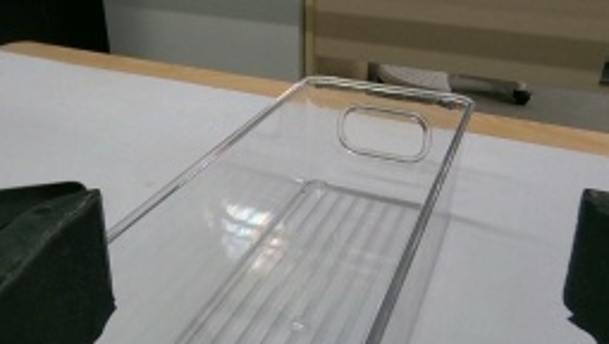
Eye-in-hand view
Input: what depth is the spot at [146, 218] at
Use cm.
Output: Roughly 19.0cm
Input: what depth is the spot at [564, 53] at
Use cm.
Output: Roughly 131.6cm
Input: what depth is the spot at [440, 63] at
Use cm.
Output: Roughly 146.3cm
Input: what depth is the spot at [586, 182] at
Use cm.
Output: Roughly 34.9cm
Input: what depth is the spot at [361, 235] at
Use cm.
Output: Roughly 29.6cm
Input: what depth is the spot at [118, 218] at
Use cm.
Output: Roughly 31.1cm
